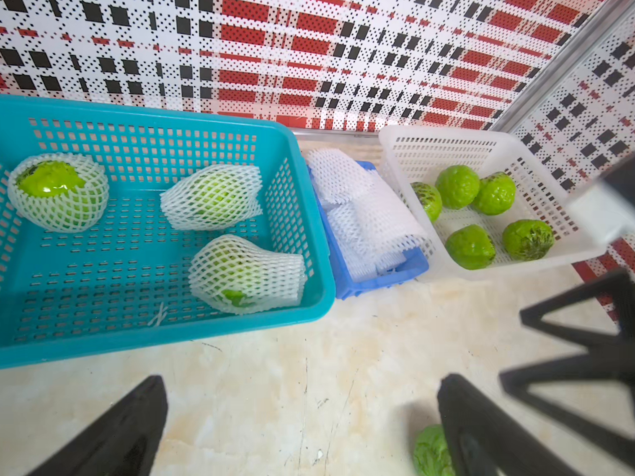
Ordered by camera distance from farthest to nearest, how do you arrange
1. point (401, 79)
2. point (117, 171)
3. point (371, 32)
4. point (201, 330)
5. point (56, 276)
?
point (401, 79) > point (371, 32) > point (117, 171) > point (56, 276) > point (201, 330)

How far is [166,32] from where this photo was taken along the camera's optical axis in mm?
388

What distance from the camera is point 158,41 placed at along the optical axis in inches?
15.45

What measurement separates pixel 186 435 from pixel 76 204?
0.249 m

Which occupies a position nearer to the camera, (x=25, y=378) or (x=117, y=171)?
(x=25, y=378)

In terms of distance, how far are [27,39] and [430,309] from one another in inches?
25.83

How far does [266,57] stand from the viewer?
18.27 inches

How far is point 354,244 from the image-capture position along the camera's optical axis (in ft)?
1.211

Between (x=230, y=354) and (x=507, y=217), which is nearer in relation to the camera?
(x=230, y=354)

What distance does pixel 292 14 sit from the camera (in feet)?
1.382

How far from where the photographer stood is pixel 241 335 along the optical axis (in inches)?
13.14

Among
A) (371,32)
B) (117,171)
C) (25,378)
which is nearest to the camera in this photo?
(25,378)

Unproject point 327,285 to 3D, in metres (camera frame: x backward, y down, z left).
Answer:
(-0.284, 0.044, -0.009)

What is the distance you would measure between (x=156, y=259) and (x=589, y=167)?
33.10 inches

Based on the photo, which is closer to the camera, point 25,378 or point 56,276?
point 25,378

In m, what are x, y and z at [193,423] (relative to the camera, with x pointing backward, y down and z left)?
(-0.279, 0.173, 0.125)

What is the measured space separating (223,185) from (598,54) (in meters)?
0.787

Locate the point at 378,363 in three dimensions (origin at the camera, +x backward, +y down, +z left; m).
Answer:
(-0.373, 0.150, -0.078)

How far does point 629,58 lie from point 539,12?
19.1cm

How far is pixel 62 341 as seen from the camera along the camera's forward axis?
0.191 meters

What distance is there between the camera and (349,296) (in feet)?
1.336

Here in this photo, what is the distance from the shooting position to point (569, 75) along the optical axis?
64.3cm

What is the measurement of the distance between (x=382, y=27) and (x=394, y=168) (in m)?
0.251
